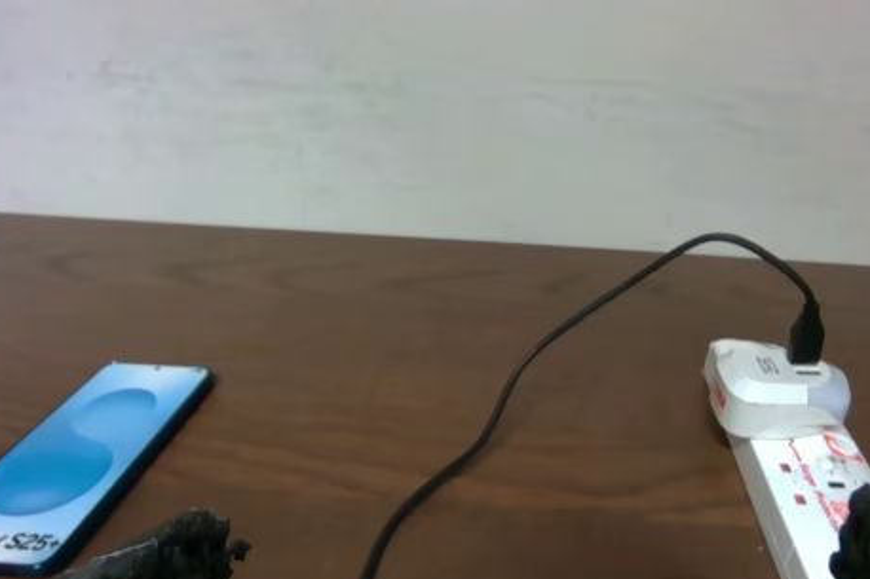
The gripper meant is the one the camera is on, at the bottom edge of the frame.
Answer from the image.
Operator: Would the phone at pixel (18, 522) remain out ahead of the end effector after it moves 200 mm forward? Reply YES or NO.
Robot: NO
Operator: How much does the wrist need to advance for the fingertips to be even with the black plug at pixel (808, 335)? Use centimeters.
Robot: 24.6 cm
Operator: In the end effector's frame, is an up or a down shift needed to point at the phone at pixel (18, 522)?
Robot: down
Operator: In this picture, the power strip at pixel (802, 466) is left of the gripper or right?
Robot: right
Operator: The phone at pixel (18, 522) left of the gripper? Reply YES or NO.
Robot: YES
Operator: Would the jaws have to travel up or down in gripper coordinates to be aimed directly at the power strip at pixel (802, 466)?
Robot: down
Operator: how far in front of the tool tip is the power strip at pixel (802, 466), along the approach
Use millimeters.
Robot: 190 mm
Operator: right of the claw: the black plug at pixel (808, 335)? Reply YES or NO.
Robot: YES
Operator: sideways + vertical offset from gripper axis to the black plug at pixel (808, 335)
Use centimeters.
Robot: right: 16.3 cm, down: 7.1 cm
